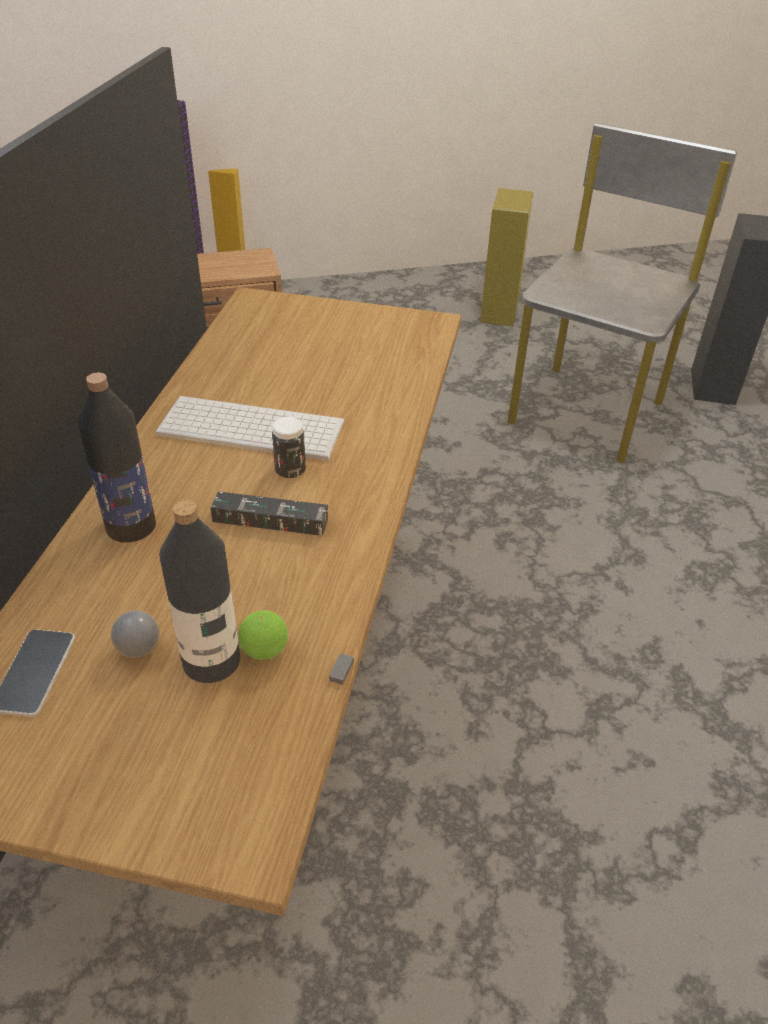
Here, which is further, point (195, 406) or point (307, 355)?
point (307, 355)

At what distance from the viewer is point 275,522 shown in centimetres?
153.0

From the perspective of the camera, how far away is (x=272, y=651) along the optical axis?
1.291 m

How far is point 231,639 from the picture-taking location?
4.142 feet

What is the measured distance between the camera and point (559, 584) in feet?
7.623

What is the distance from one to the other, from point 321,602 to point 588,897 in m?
0.835

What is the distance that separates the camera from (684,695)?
81.06 inches

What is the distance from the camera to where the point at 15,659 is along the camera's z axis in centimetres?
130.5

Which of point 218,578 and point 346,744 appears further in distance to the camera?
point 346,744

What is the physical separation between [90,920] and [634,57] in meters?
3.423

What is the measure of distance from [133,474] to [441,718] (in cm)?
95.4

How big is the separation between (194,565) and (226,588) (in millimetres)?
80

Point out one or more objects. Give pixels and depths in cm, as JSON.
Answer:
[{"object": "jar", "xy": [288, 447], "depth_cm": 159.7}, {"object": "bottle", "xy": [200, 597], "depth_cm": 116.8}]

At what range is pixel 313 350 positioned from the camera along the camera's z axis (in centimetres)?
200.2

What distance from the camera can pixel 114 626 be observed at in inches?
50.80

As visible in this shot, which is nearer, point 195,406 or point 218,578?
point 218,578

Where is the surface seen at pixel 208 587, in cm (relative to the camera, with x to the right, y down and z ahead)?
(-23.6, 10.2, 116.2)

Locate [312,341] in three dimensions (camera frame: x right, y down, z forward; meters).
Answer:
(-0.168, -0.402, 2.032)
